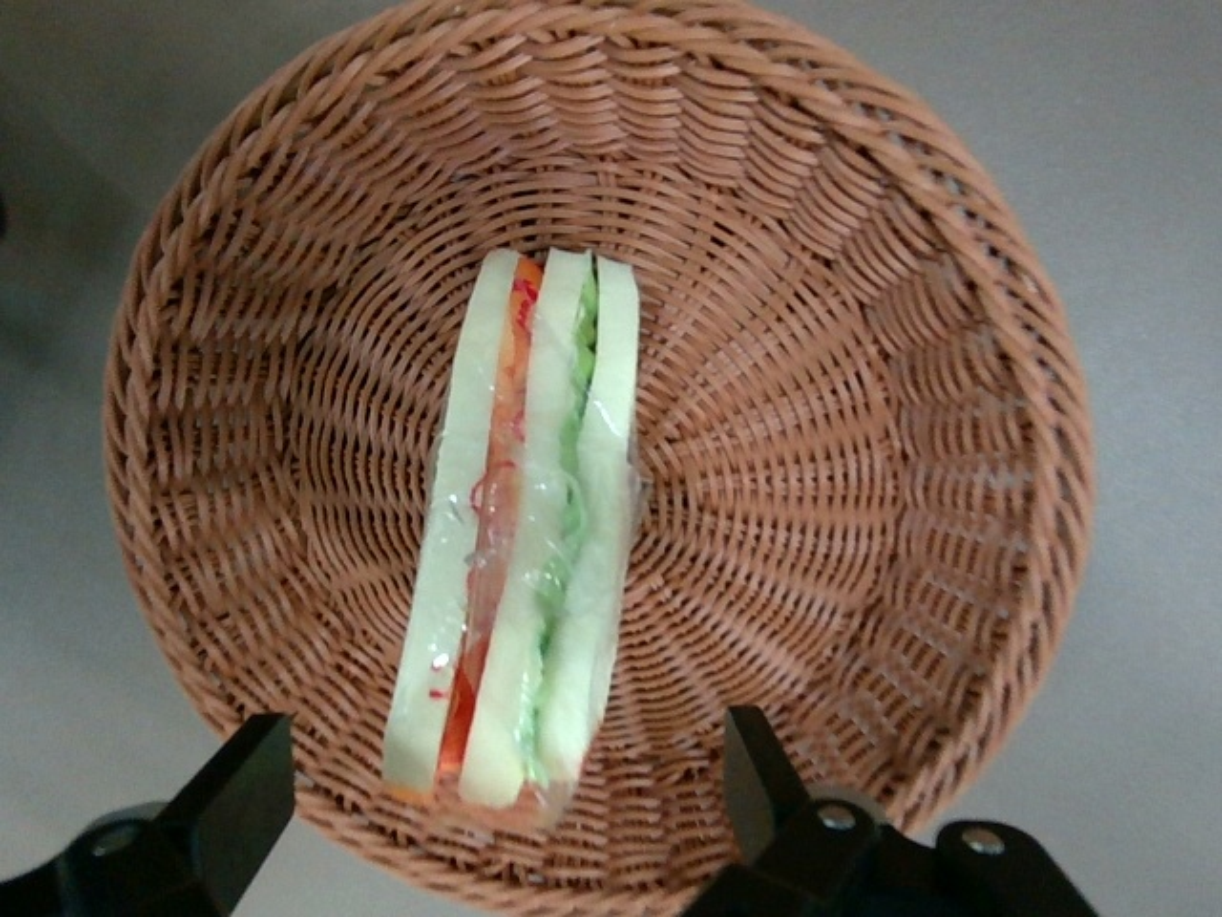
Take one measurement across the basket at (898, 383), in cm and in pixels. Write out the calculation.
Real span ≈ 28.8 cm
Edge pixels: (105, 458), (1093, 458)
Span in pixels = 1093 - 105 = 988 px
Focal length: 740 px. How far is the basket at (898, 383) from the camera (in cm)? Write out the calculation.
Distance = focal length * real span / span in pixels = 740 * 28.8 / 988 = 21.6 cm
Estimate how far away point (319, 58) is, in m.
0.19
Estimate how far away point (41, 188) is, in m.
0.27
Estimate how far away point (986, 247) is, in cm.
18.7
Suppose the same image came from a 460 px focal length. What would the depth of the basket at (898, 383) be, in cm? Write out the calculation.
Distance = focal length * real span / span in pixels = 460 * 28.8 / 988 = 13.4 cm
